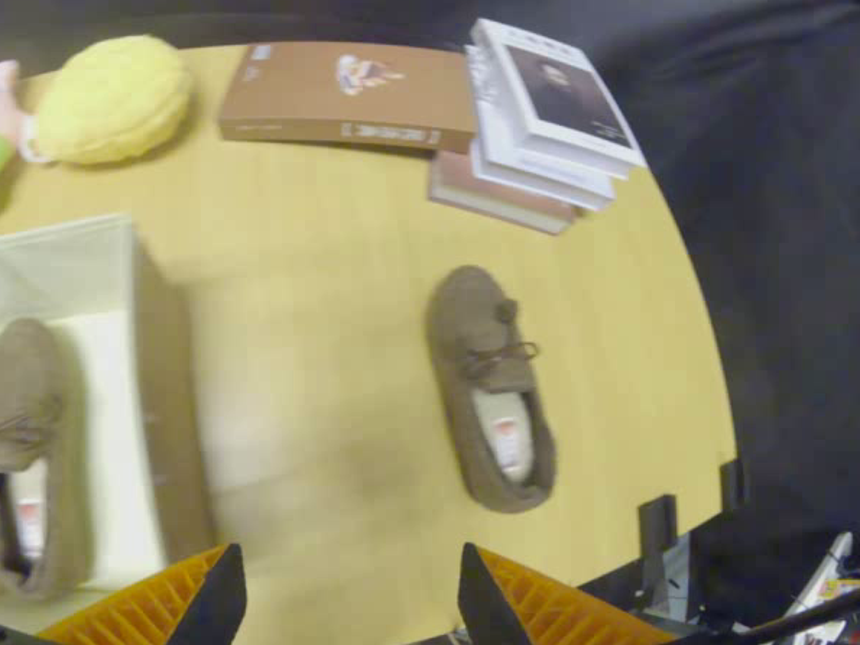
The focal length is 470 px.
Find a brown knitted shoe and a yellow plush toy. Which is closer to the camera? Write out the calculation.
Brown knitted shoe: pixel (482, 353), depth ≈ 35.4 cm
Yellow plush toy: pixel (114, 100), depth ≈ 30.6 cm
Depths: 30.6 < 35.4
Answer: yellow plush toy
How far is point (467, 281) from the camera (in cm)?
38.3
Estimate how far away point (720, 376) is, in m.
0.512
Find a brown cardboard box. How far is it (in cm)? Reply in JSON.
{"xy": [314, 88], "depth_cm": 39.5}
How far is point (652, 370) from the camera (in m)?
0.481
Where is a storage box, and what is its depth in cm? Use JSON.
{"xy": [70, 274], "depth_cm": 26.6}
